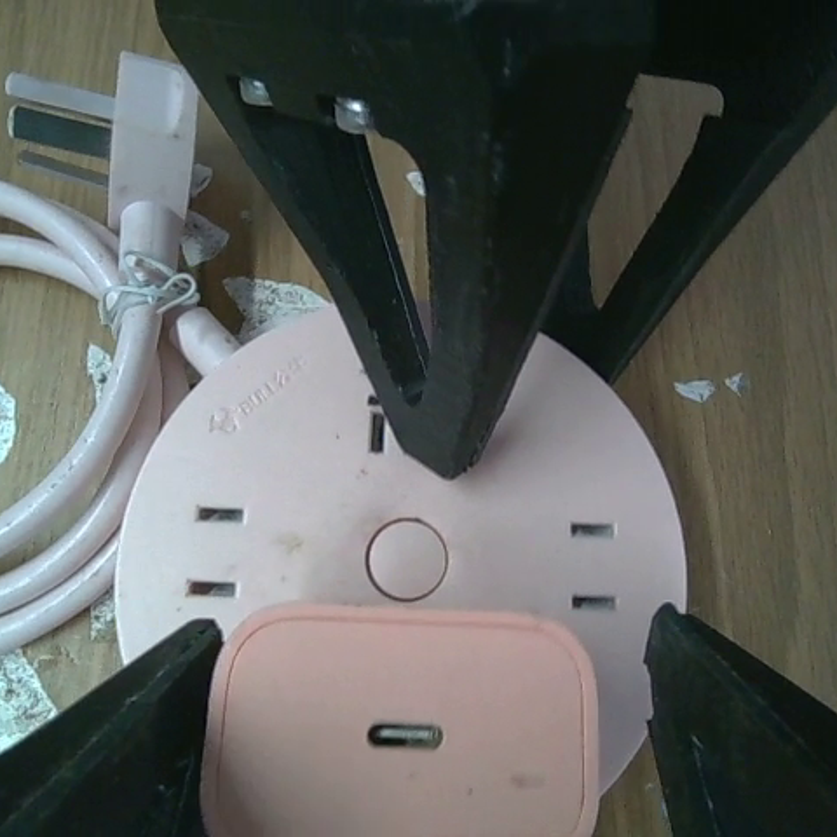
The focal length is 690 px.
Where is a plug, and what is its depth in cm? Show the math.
Location: (403, 672)
Edges: (208, 721), (595, 721)
Size in pixels = 595 − 208 = 387 px
Actual size ≈ 4.1 cm
Distance from the camera = focal length × actual size ÷ size in pixels = 690 × 4.1 ÷ 387 = 7.3 cm
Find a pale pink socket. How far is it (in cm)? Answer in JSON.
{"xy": [299, 457], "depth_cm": 12.3}
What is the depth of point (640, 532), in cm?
12.4
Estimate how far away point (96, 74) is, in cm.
17.6
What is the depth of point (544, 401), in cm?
12.9
